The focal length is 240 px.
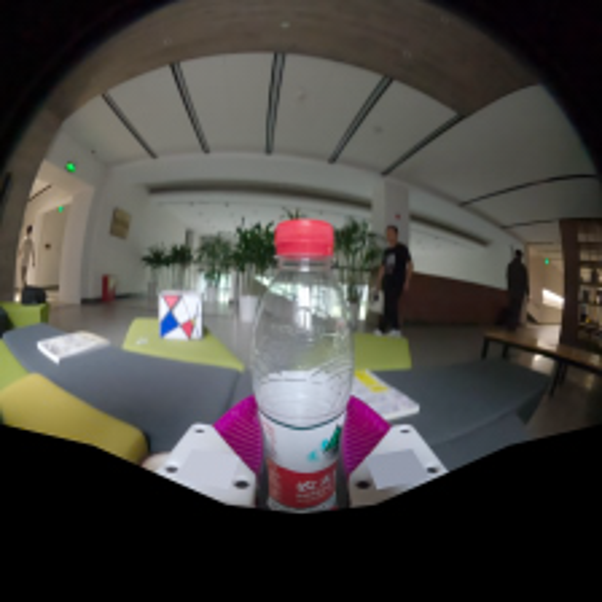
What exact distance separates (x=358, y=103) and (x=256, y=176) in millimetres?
3123

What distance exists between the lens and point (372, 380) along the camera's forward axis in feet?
2.391

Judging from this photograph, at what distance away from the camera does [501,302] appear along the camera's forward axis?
526.7cm

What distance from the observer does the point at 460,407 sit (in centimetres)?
50.9

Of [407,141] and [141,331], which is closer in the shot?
[141,331]

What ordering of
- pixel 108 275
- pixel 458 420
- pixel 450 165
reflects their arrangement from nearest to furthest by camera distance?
pixel 458 420
pixel 450 165
pixel 108 275

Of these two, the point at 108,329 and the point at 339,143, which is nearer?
the point at 108,329

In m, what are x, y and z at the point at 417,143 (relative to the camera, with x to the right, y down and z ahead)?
(1.816, -2.440, 2.698)

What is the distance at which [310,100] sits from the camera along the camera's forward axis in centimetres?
216.0

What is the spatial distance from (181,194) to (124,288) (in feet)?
9.678

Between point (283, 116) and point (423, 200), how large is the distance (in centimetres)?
390.8

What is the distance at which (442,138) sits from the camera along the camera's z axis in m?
2.329

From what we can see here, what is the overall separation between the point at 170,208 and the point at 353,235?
6.210m

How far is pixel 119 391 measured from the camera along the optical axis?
0.433 metres

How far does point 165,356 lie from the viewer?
762 mm

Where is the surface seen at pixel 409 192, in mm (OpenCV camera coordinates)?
(2464, -2457, 4528)

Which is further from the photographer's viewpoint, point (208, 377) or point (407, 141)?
point (407, 141)

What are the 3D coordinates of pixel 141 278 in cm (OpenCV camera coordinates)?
(-474.1, -65.4, 575.0)

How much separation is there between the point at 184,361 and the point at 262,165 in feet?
14.772

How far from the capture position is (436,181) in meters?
3.730

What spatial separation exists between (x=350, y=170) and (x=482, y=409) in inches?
182.56

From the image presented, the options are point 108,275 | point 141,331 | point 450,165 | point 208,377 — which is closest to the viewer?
point 208,377

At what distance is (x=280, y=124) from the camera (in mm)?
2789
